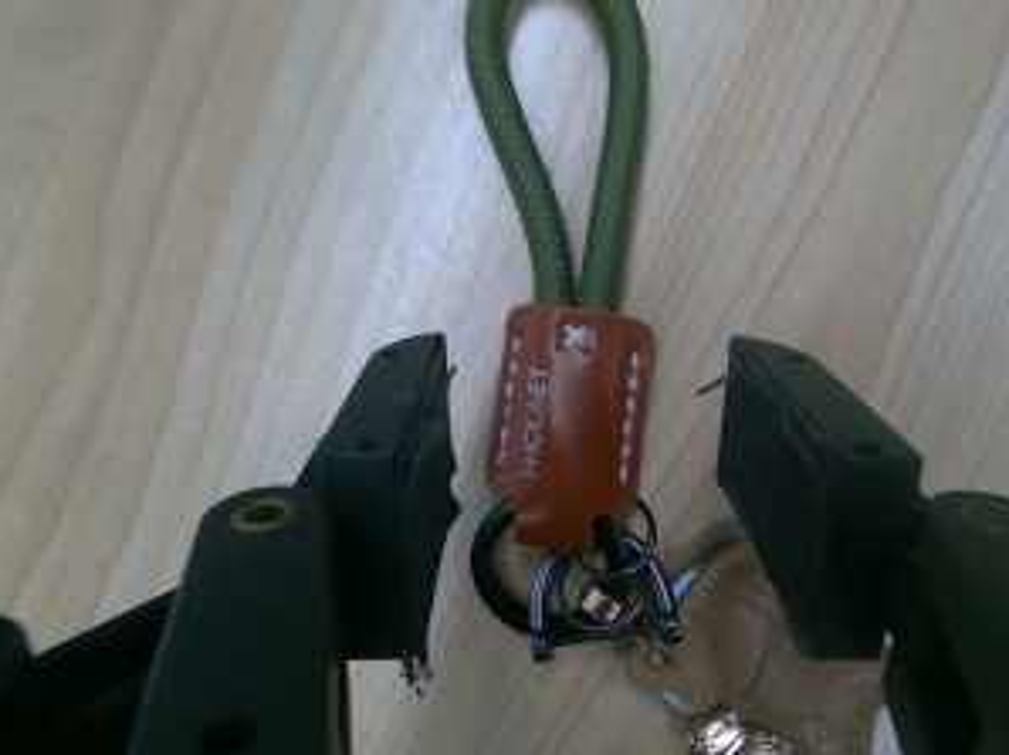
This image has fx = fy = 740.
What is the longest measurement of the brown leather tag at 573,380? I need it in m.
Answer: 0.040 m
What width must the gripper clear to close on the brown leather tag at 573,380? I need it in m.
Answer: 0.025 m
